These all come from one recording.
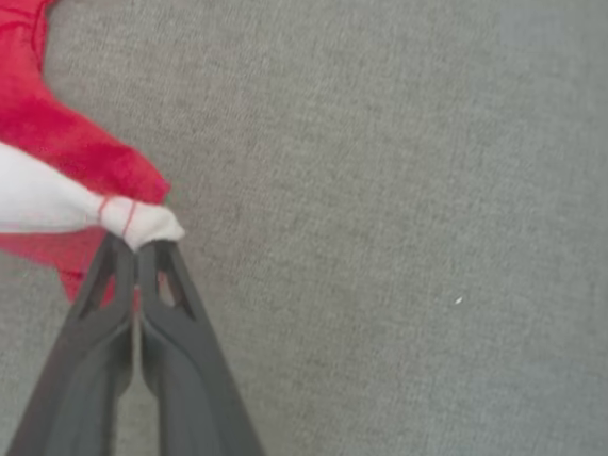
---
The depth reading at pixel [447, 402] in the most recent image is 0.23m.
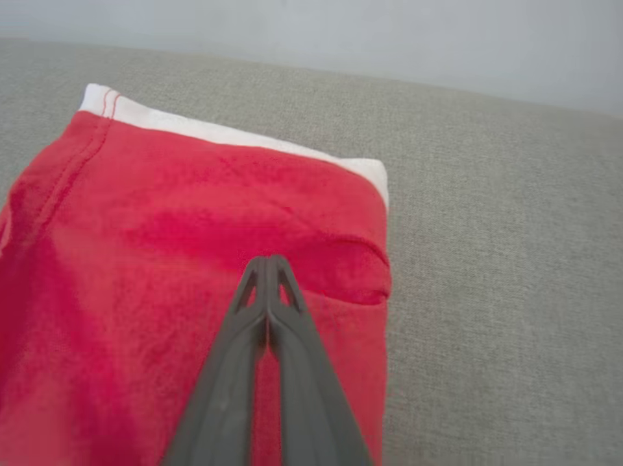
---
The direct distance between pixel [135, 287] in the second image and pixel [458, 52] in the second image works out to 0.43m.
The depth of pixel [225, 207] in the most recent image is 0.13m.
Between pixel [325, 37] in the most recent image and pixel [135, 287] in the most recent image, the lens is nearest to pixel [135, 287] in the most recent image.
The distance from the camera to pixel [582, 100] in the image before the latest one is 0.27m.
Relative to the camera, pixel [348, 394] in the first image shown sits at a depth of 0.22m.
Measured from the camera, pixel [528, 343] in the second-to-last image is 0.24m away.
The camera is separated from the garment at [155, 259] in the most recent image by 0.12m.
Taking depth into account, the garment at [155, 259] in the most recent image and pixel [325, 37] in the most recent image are 0.38m apart.
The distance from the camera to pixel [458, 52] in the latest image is 0.39m.
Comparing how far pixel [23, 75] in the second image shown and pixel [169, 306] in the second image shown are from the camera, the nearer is pixel [169, 306] in the second image shown.
